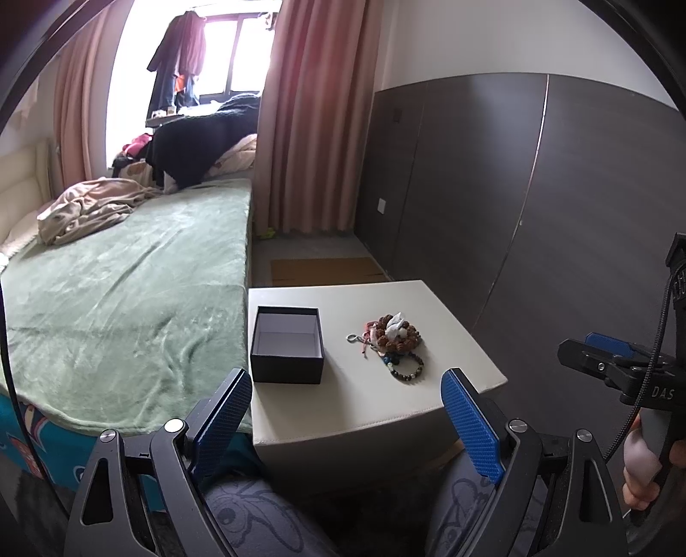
Looking at the spot at column 531, row 232 and the spot at column 483, row 241, the one further back is the spot at column 483, row 241.
The z-distance from the camera to the spot at column 442, row 275 is 111 centimeters.
The spot at column 176, row 170 has a depth from the camera of 124 centimeters.
From the viewpoint, the spot at column 391, row 385 is farther than the spot at column 528, row 438 by approximately 33 centimeters.
The spot at column 305, row 366 appears at a camera distance of 35 centimeters.
